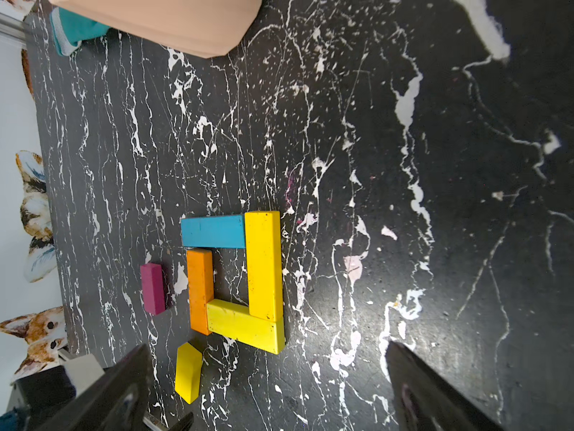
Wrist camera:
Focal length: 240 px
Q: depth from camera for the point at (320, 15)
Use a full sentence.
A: Relative to the camera, the point at (320, 15) sits at a depth of 0.182 m.
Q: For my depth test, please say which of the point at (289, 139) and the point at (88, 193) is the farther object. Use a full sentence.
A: In terms of distance to the camera, between the point at (289, 139) and the point at (88, 193) the larger belongs to the point at (88, 193).
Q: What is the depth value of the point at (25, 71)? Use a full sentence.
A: The camera sees the point at (25, 71) at a depth of 0.534 m.
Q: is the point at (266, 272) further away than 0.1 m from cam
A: yes
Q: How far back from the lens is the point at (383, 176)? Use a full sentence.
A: The estimated depth of the point at (383, 176) from the camera is 0.171 m.
